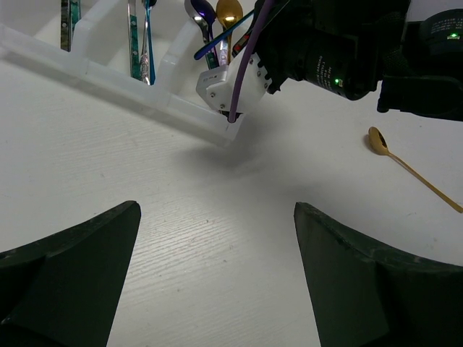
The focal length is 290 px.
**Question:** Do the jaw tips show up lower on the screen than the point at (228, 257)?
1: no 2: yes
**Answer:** 1

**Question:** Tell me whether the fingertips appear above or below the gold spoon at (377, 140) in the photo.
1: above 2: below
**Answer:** 2

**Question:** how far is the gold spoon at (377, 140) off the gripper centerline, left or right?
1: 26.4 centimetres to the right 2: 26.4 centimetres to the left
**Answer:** 1

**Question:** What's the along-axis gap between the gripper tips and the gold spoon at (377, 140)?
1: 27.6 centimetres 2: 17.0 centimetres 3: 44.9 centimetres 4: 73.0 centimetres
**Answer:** 1

